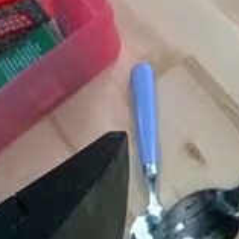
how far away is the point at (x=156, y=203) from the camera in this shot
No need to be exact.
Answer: 14 in
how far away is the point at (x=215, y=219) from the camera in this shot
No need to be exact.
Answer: 13 in
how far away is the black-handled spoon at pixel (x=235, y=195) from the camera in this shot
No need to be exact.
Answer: 13 in
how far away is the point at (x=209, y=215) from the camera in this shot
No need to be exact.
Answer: 13 in
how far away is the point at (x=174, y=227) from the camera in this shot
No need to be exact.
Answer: 13 in
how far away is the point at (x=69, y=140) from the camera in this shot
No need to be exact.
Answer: 16 in
